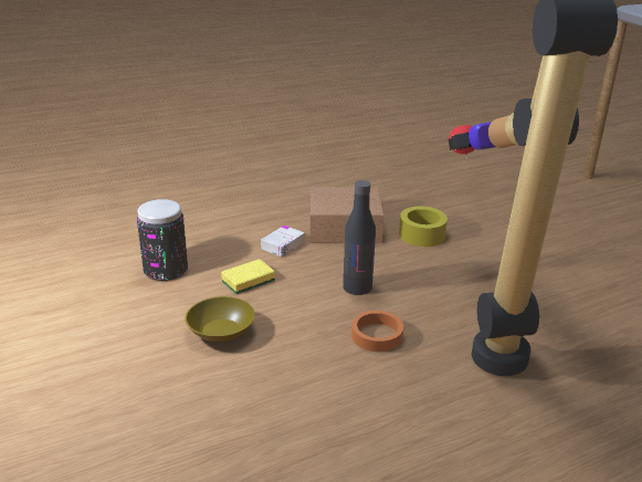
What's the distance from my viewpoint to the jar seen at (162, 240)? No need to be exact. Answer in a sentence.
=> The jar seen at (162, 240) appears at a camera distance of 1.4 m.
Pick the farther one: the box seen at (337, 211) or the spot at (372, 347). Answer in a sentence.
=> From the camera's viewpoint, the farther of the box seen at (337, 211) and the spot at (372, 347) is the box seen at (337, 211).
Find the real distance, not the image one, between the sponge seen at (248, 276) and the box seen at (337, 211). No need to be exact. Answer in a sentence.
=> Measured in 3D, the distance from the sponge seen at (248, 276) to the box seen at (337, 211) is 0.3 m.
Going by depth from the camera, is the sponge seen at (248, 276) the nearer one relative to the spot at (543, 232)? Reply YES or NO.
=> NO
